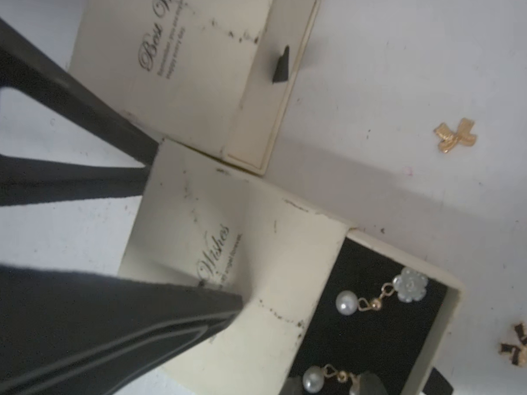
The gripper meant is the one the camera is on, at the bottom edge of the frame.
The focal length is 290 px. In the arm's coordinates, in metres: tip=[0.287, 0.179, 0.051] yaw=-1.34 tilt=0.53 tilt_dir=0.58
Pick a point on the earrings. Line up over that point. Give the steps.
Earrings: pixel (345, 302)
Where the gripper would land: (329, 344)
Gap right in the picture: about 0.007 m
Gap up in the picture: about 0.019 m
Picture right, in the arm's axes = (cos(yaw), sin(yaw)) = (cos(-1.34), sin(-1.34)) = (0.229, -0.973)
Picture up, in the arm's axes = (-sin(yaw), cos(yaw)) = (0.973, 0.229)
Move = gap right * picture right + gap up * picture up = 0.007 * (0.229, -0.973) + 0.019 * (0.973, 0.229) = (0.020, -0.002) m
New position = tip + move = (0.287, 0.179) + (0.020, -0.002) = (0.307, 0.177) m
Length of the move = sqrt(0.020^2 + (-0.002)^2) = 0.02010 m
Lined up before moving (within 0.02 m)? 0.02010 >= 0.02, so no
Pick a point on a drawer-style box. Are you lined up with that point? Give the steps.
Drawer-style box: pixel (234, 232)
Where the gripper would land: (329, 344)
Gap right in the picture: about -0.030 m
Gap up in the picture: about 0.047 m
Picture right, in the arm's axes = (cos(yaw), sin(yaw)) = (cos(-1.34), sin(-1.34)) = (0.229, -0.973)
Picture up, in the arm's axes = (-sin(yaw), cos(yaw)) = (0.973, 0.229)
Move = gap right * picture right + gap up * picture up = -0.030 * (0.229, -0.973) + 0.047 * (0.973, 0.229) = (0.039, 0.040) m
New position = tip + move = (0.287, 0.179) + (0.039, 0.040) = (0.326, 0.219) m
Length of the move = sqrt(0.039^2 + 0.040^2) = 0.056 m
Lined up (within 0.02 m)? 0.056 >= 0.02, so no
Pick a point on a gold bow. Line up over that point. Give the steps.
Gold bow: pixel (456, 134)
Where the gripper would land: (329, 344)
Gap right in the picture: about 0.053 m
Gap up in the picture: about 0.086 m
Picture right, in the arm's axes = (cos(yaw), sin(yaw)) = (cos(-1.34), sin(-1.34)) = (0.229, -0.973)
Picture up, in the arm's axes = (-sin(yaw), cos(yaw)) = (0.973, 0.229)
Move = gap right * picture right + gap up * picture up = 0.053 * (0.229, -0.973) + 0.086 * (0.973, 0.229) = (0.096, -0.032) m
New position = tip + move = (0.287, 0.179) + (0.096, -0.032) = (0.383, 0.147) m
Length of the move = sqrt(0.096^2 + (-0.032)^2) = 0.101 m
Lined up before moving (within 0.02 m)? 0.101 >= 0.02, so no
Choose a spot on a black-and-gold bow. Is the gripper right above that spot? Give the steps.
Black-and-gold bow: pixel (525, 347)
Where the gripper would land: (329, 344)
Gap right in the picture: about 0.079 m
Gap up in the picture: about 0.004 m
Picture right, in the arm's axes = (cos(yaw), sin(yaw)) = (cos(-1.34), sin(-1.34)) = (0.229, -0.973)
Picture up, in the arm's axes = (-sin(yaw), cos(yaw)) = (0.973, 0.229)
Move = gap right * picture right + gap up * picture up = 0.079 * (0.229, -0.973) + 0.004 * (0.973, 0.229) = (0.022, -0.076) m
New position = tip + move = (0.287, 0.179) + (0.022, -0.076) = (0.309, 0.103) m
Length of the move = sqrt(0.022^2 + (-0.076)^2) = 0.079 m
Lined up (within 0.02 m)? 0.079 >= 0.02, so no
